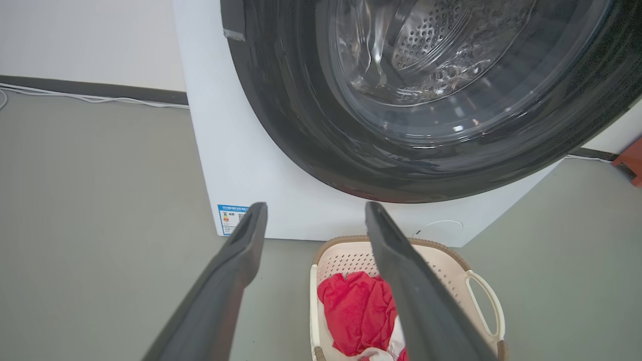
[request] At which pixel can you see a dark skirting strip, and how far away, in centimeters?
[reply] [91, 88], 80.2 centimeters
